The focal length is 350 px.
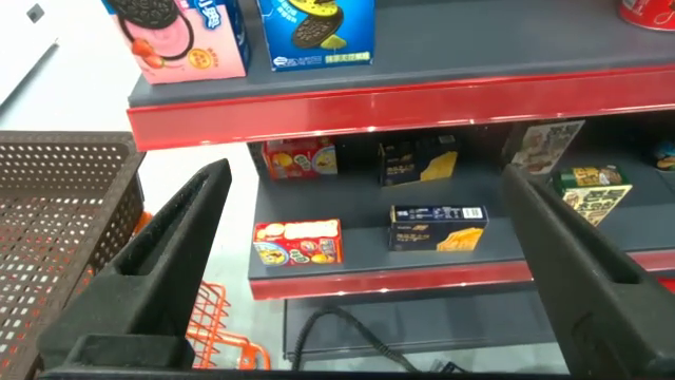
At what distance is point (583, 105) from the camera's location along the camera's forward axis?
0.318 metres

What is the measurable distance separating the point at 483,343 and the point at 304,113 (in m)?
0.990

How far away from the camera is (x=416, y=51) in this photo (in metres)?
0.334

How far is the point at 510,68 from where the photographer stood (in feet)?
1.007

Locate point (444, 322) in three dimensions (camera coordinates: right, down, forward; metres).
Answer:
(0.320, 0.387, 1.055)

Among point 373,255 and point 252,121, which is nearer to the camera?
point 252,121

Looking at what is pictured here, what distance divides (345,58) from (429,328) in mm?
938

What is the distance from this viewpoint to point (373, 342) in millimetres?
1029

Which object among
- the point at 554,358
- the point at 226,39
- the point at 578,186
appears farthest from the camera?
the point at 554,358

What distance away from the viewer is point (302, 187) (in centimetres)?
82.4

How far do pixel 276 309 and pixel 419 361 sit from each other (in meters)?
0.483

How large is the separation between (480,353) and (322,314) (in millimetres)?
488

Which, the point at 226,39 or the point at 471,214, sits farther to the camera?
the point at 471,214

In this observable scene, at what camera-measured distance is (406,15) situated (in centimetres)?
38.9

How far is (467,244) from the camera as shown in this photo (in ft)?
2.258

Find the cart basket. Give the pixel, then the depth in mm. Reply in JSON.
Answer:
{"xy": [58, 211], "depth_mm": 445}

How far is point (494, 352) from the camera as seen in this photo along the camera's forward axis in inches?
40.32

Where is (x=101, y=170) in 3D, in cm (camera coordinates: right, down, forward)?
(-28.9, -3.1, 41.4)
